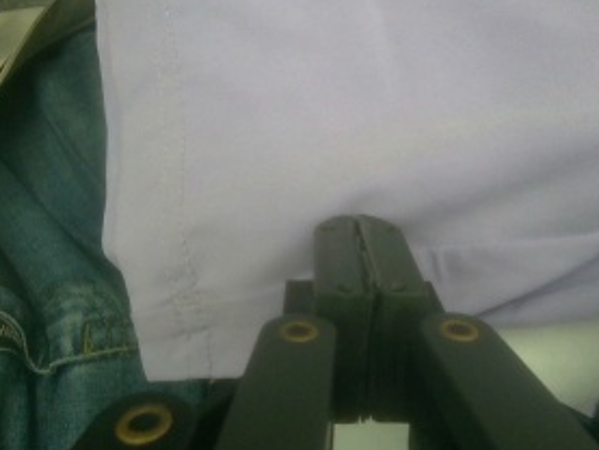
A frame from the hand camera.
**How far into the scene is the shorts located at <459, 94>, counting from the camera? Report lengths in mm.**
105 mm

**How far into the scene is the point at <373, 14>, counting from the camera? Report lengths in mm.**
113 mm

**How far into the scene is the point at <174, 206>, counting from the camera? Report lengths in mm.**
108 mm

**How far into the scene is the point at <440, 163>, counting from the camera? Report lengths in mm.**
99 mm

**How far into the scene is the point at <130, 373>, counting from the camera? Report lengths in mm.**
205 mm

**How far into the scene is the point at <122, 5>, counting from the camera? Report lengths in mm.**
135 mm

